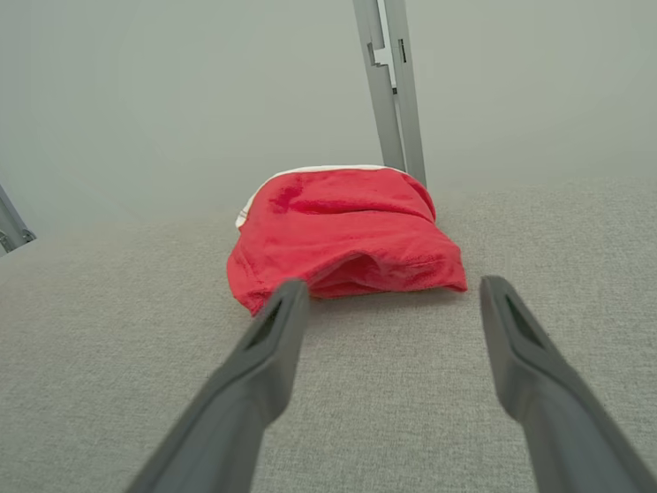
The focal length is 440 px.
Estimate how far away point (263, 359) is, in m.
0.09
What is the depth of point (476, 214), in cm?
41.1
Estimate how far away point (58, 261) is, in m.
0.51
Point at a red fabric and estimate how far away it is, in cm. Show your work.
Location: (340, 230)
Edges: (234, 247), (435, 225)
Apparent size = √((435 - 234)² + (247 - 225)²) = 202 px
True size ≈ 14.9 cm
Distance from the camera = focal length · true size / apparent size = 440 · 14.9 / 202 = 32.5 cm
